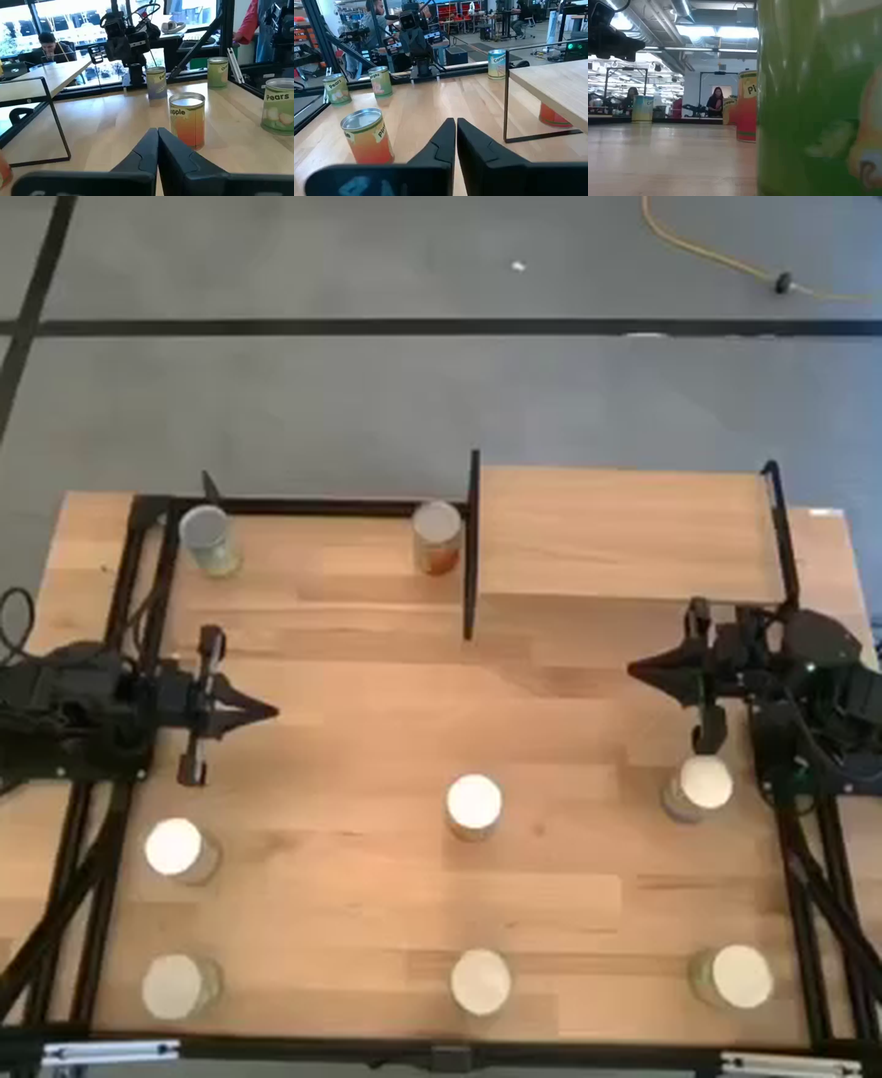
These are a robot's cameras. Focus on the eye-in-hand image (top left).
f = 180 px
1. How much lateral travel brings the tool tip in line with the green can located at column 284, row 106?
right 10.4in
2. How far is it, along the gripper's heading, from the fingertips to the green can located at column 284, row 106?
8.8in
